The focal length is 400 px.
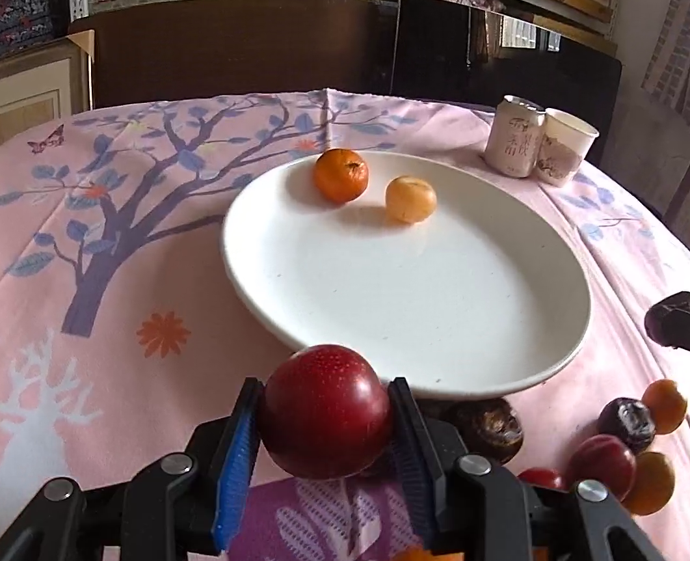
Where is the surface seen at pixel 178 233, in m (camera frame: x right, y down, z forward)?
(-0.126, -0.037, 0.285)

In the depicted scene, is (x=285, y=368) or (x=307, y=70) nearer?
(x=285, y=368)

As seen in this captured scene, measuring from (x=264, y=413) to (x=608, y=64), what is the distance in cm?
166.1

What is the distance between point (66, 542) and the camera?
0.047 meters

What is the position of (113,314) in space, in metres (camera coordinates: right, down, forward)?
(-0.146, 0.021, 0.222)

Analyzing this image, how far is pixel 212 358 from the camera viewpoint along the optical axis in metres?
0.210

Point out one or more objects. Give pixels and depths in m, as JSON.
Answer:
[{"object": "dark red round fruit", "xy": [323, 416], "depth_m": 0.096}, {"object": "deep orange mandarin", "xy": [341, 176], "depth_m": 0.306}, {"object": "white plate", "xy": [395, 293], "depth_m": 0.259}]

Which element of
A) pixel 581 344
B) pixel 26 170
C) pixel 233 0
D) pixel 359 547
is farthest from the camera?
pixel 233 0

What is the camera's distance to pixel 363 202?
1.103 ft

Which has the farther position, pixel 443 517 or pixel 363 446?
pixel 363 446

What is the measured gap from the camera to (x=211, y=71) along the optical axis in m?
0.971

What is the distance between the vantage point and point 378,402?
0.103 m

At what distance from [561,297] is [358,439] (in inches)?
8.73

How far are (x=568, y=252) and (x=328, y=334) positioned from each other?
0.198 m

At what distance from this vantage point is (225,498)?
7.0 centimetres

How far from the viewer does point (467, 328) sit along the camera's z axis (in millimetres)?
242

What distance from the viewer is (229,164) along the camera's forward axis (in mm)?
383

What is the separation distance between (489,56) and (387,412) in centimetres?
127.0
